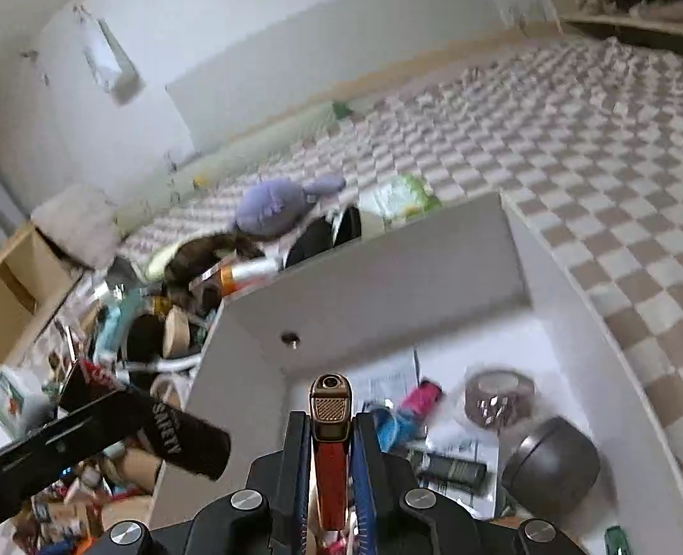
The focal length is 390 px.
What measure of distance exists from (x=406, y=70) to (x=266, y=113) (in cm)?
49.0

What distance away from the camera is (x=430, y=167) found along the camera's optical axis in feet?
2.12

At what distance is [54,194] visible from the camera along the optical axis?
51.50 inches

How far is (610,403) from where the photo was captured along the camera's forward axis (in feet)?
0.50

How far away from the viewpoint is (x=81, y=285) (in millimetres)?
1111

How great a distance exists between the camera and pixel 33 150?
118.3 centimetres

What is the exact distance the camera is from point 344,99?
121.9 cm

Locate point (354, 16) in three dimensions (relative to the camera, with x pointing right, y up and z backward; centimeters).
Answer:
(4.9, 85.6, -107.0)

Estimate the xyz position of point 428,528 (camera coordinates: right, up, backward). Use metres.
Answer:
(0.018, -0.050, -0.066)

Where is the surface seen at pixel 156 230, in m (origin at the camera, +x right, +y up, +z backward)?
(-0.598, 0.166, -1.176)

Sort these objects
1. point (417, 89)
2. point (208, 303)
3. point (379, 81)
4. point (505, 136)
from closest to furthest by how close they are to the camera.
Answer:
point (208, 303)
point (505, 136)
point (417, 89)
point (379, 81)

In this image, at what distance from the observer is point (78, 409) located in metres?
0.12

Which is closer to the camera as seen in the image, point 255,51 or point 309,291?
point 309,291

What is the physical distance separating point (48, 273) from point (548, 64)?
5.652ft

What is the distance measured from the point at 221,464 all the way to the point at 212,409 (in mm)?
124

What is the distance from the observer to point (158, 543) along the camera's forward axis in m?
0.06

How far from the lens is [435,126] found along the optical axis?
796mm

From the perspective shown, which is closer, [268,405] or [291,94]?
[268,405]

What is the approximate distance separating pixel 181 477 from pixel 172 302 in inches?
14.77

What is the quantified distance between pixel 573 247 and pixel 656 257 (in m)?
0.09

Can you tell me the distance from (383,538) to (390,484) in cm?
1.6

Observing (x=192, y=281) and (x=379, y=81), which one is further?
(x=379, y=81)

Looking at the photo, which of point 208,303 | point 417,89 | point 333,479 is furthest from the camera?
point 417,89
